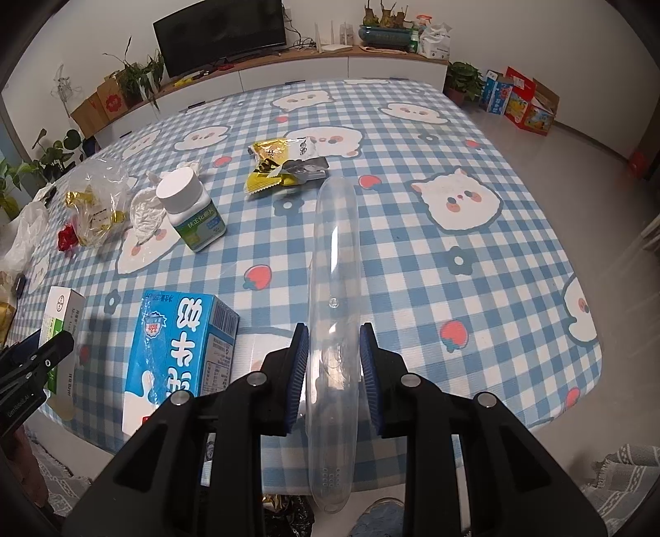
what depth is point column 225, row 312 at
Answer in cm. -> ~15.7 cm
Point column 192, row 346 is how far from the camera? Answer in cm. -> ~12.7 cm
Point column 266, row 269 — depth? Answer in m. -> ~0.201 m
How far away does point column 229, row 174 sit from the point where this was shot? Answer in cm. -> ~26.6 cm
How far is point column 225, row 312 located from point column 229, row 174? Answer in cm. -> ~18.5 cm
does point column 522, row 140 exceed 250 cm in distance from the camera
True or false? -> false
